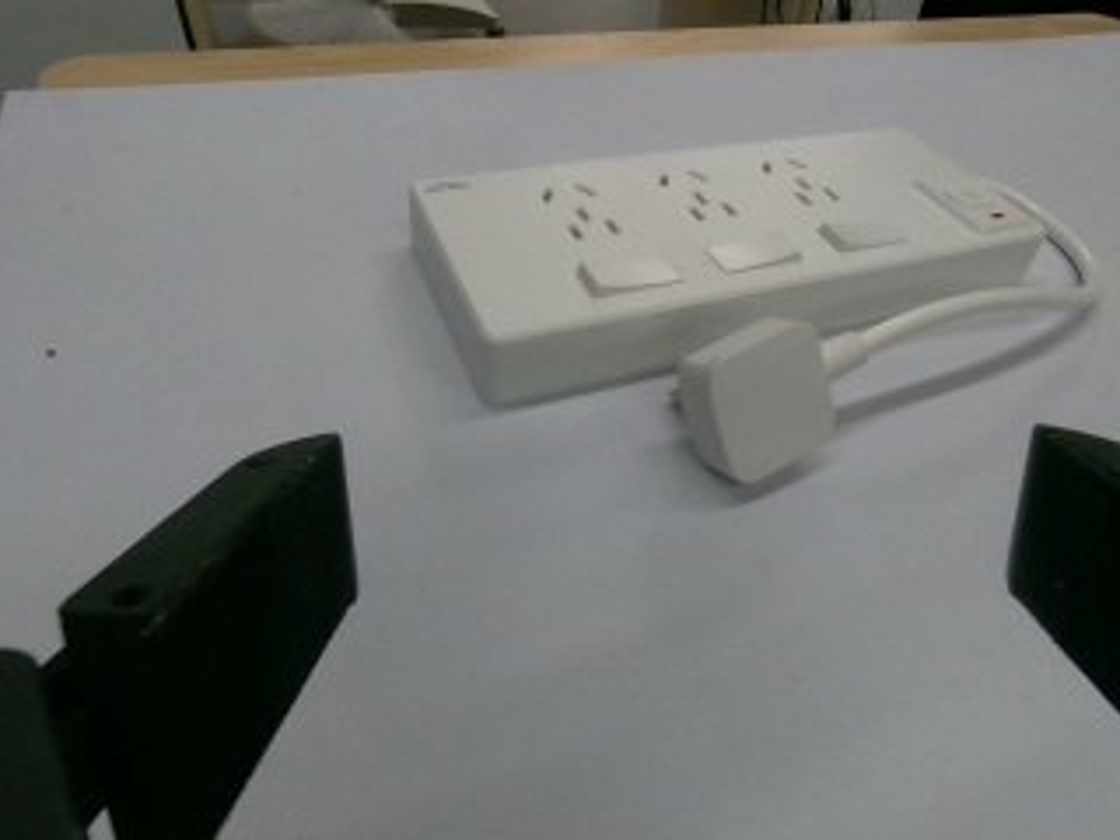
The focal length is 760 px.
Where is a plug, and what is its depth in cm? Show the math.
Location: (754, 379)
Opposite edges: (691, 434), (825, 367)
Span in the image = sqrt((825 - 691)**2 + (434 - 367)**2) = 150 px
Actual span ~ 4.0 cm
Distance = focal length * actual span / span in the image = 760 * 4.0 / 150 = 20.3 cm
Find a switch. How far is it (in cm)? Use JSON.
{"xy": [757, 253], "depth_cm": 24.0}
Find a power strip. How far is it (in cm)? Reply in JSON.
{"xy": [603, 260], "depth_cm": 23.1}
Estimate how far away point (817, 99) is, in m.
0.40
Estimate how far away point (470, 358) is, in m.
0.22
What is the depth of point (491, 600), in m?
0.17
